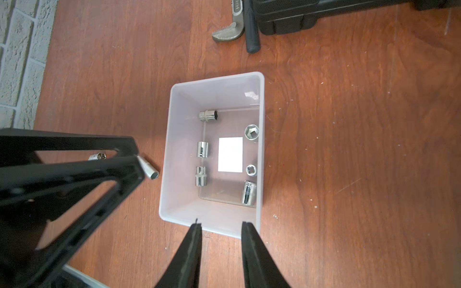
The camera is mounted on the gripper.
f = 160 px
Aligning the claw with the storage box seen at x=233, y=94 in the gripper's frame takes one centimetre to the right and five centimetres up.
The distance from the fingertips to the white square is fourteen centimetres.
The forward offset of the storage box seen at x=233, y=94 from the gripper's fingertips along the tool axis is fourteen centimetres.
